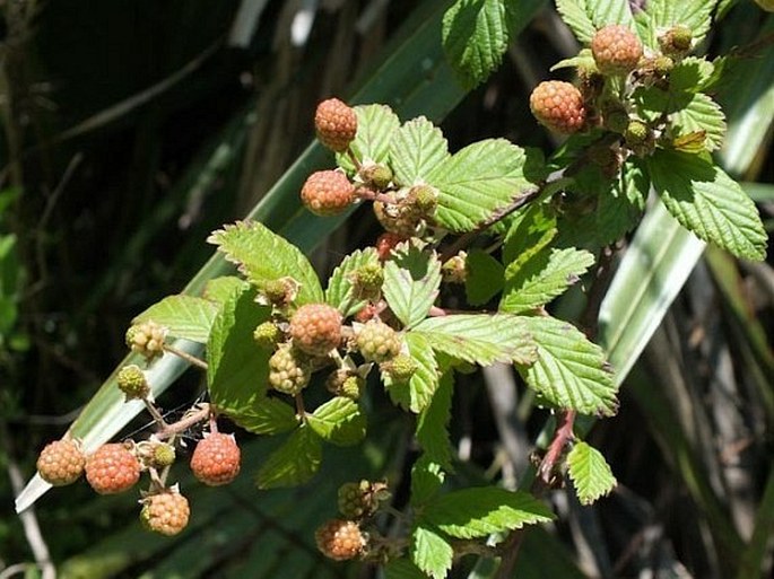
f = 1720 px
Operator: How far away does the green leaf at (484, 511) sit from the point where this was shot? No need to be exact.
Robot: Approximately 41 cm
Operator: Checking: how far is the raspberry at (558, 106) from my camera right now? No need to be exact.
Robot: Approximately 37 cm
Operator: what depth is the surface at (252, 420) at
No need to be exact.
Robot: Approximately 39 cm
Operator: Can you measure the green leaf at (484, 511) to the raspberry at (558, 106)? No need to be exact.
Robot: Approximately 10 cm
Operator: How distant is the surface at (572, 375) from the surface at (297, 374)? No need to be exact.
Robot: Approximately 7 cm
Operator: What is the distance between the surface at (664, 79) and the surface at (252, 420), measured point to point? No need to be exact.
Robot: Approximately 12 cm
